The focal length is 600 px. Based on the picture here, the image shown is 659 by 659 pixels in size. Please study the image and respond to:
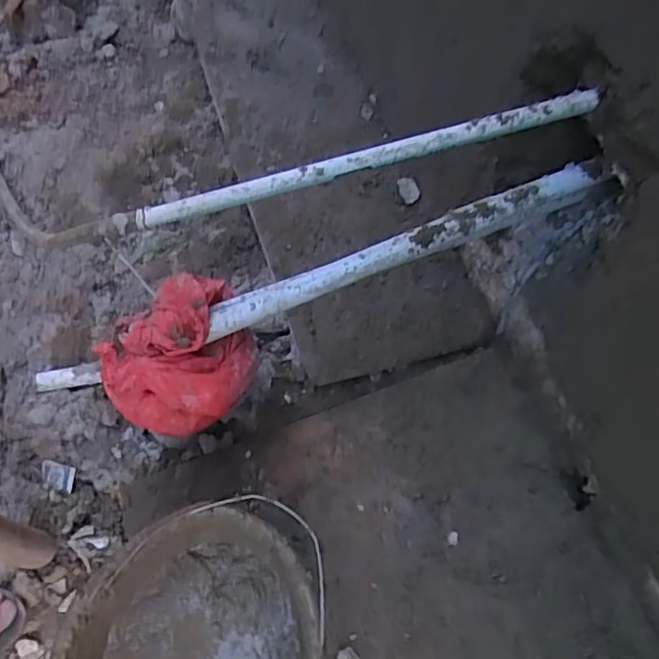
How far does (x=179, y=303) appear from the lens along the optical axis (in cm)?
69.8

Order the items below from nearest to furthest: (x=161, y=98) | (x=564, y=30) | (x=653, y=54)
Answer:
(x=653, y=54)
(x=564, y=30)
(x=161, y=98)

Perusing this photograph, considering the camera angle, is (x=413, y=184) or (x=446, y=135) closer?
(x=446, y=135)

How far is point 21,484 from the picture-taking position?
967 mm

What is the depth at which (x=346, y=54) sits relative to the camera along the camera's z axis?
3.578 feet

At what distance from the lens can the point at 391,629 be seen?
0.80 meters

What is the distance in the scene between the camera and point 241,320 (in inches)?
28.42

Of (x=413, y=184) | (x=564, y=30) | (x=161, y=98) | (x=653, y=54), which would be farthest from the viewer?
(x=161, y=98)

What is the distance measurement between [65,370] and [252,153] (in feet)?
1.59

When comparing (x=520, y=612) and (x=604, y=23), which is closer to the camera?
(x=604, y=23)

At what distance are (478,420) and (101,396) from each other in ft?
1.95

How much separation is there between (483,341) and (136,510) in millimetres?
581

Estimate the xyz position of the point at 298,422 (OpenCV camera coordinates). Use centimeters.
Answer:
(-4.7, 13.9, 90.0)

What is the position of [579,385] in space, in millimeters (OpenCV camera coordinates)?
(314, 70, 779)

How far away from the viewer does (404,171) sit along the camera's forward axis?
1011 mm

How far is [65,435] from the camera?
37.42 inches

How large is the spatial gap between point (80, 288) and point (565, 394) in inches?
31.03

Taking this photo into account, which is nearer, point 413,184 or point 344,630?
point 344,630

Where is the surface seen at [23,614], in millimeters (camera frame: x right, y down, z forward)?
(-460, 427, 880)

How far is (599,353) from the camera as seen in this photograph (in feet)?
2.37

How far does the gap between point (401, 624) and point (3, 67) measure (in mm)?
1371

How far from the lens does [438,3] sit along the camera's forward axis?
2.849 ft

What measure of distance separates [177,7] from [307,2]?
300mm
